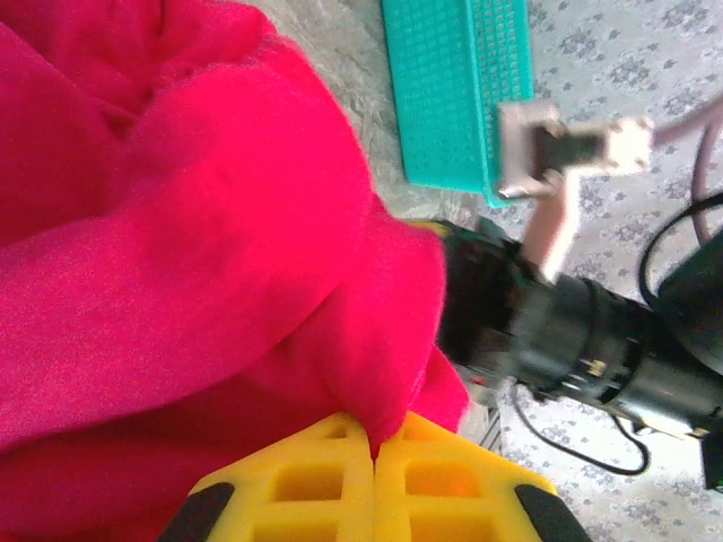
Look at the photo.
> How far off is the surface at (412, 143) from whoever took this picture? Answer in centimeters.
48.9 cm, roughly.
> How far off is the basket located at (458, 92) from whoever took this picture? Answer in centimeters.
43.0 cm, roughly.
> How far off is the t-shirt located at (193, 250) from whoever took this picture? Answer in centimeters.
8.7 cm, roughly.
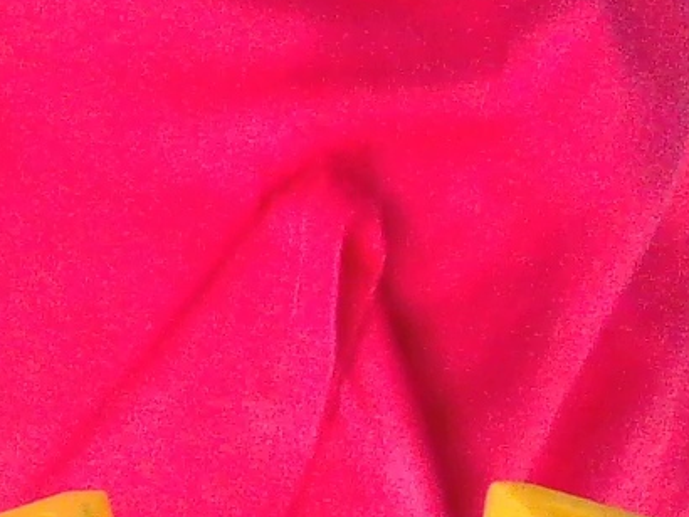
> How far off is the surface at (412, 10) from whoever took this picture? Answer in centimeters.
16.1 cm, roughly.
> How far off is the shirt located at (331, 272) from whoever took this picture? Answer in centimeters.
17.0 cm, roughly.
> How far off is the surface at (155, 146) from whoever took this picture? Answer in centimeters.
17.0 cm, roughly.
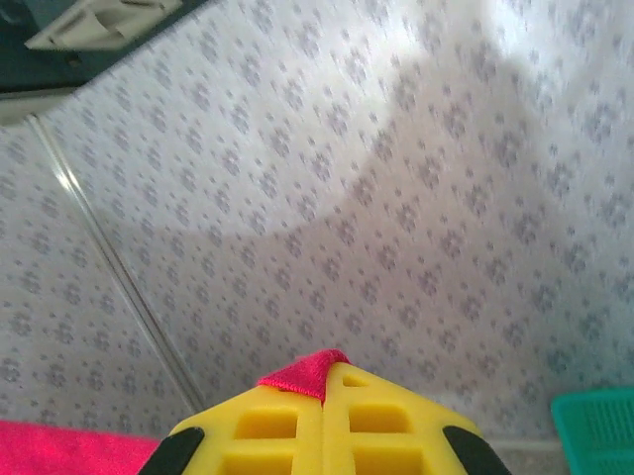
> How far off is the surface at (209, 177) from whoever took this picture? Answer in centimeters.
77.3 cm, roughly.
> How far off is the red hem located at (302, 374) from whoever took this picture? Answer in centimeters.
8.4 cm, roughly.
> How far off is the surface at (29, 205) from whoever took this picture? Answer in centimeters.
82.4 cm, roughly.
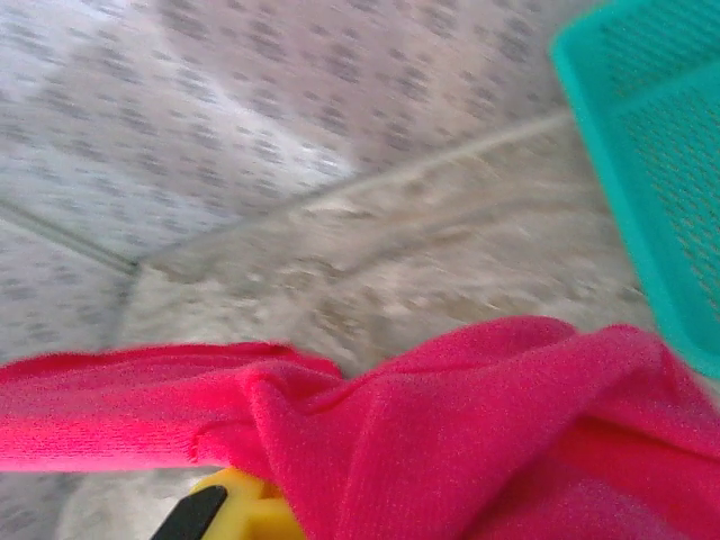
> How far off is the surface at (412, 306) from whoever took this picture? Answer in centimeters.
50.4 cm, roughly.
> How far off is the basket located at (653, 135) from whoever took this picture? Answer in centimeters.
43.3 cm, roughly.
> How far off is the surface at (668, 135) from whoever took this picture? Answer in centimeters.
42.4 cm, roughly.
